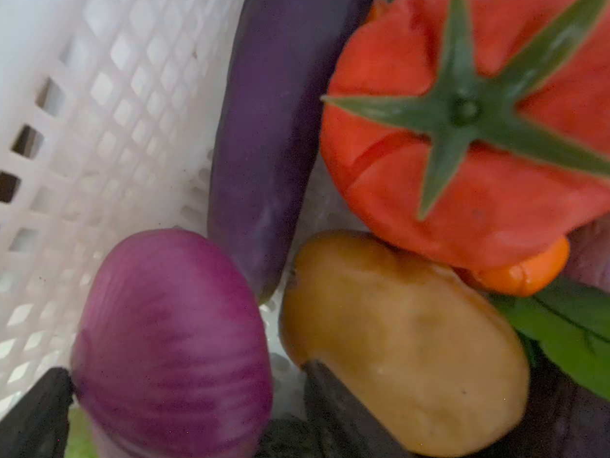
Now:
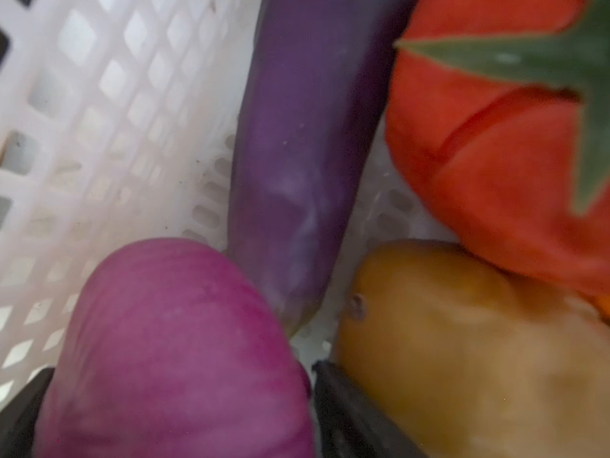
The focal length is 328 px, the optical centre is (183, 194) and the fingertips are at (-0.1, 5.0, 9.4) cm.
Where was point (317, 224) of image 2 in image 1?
[272, 220]
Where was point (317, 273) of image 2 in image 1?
[273, 256]
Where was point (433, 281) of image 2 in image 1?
[341, 255]
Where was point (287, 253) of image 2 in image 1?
[250, 241]
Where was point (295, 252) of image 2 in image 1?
[256, 241]
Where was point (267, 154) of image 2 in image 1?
[234, 167]
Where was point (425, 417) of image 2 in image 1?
[334, 350]
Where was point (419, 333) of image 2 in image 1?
[331, 292]
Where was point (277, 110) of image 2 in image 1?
[242, 134]
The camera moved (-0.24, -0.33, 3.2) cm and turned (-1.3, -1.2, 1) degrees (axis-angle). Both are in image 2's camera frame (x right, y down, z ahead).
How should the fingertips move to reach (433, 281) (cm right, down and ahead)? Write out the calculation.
Same point in image 1: (341, 255)
Lens distortion: small
Corrected for the turn = (341, 255) rotated by (1.3, 1.2, -1) degrees = (350, 245)
Shift in x = 350 − 433 = -83 px
Pixels from centre = 350 − 183 = 167 px
Depth = (focal length × move right − pixels from centre × move ahead) / shift = (328 × (-0.24) − 167 × 3.2) / (-83) = (-78.72 − 534.4) / (-83) = -613.12 / (-83) = 7.4 cm
Right of the camera ≈ 5.6 cm
Down from the camera ≈ 1.8 cm
Offset = (right, down, depth) − fingertips = (5.6, 1.8, 7.4) − (-0.1, 5.0, 9.4) = (5.7, -3.2, -2.0) cm
Between the fingers? no
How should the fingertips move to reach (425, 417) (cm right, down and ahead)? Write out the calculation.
Same point in image 1: (334, 350)
Lens distortion: small
Corrected for the turn = (334, 350) rotated by (1.3, 1.2, -1) degrees = (343, 340)
Shift in x = 343 − 425 = -82 px
Pixels from centre = 343 − 183 = 160 px
Depth = (focal length × move right − pixels from centre × move ahead) / shift = (328 × (-0.24) − 160 × 3.2) / (-82) = (-78.72 − 512) / (-82) = -590.72 / (-82) = 7.2 cm
Right of the camera ≈ 5.3 cm
Down from the camera ≈ 4.6 cm
Offset = (right, down, depth) − fingertips = (5.3, 4.6, 7.2) − (-0.1, 5.0, 9.4) = (5.4, -0.4, -2.2) cm
Between the fingers? no
